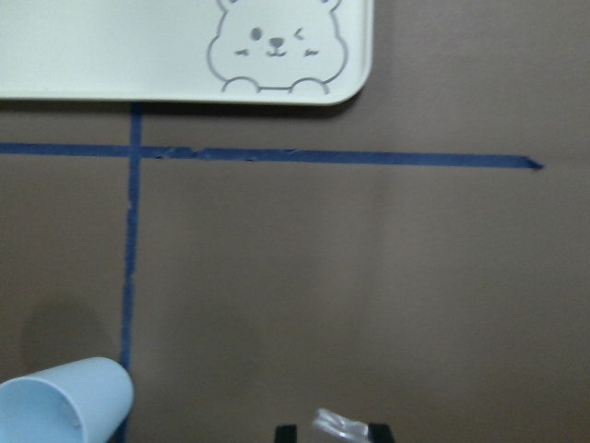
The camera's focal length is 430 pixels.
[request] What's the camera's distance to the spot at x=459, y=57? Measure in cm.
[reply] approx. 32.9 centimetres
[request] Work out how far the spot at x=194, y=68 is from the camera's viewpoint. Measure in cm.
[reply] approx. 34.8 centimetres
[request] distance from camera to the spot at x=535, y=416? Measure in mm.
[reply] approx. 317 millimetres
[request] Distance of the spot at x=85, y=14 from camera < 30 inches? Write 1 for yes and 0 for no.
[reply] 1
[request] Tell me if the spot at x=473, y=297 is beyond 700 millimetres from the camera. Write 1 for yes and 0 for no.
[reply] 0
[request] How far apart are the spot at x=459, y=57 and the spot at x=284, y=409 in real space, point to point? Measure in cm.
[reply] approx. 30.6 centimetres
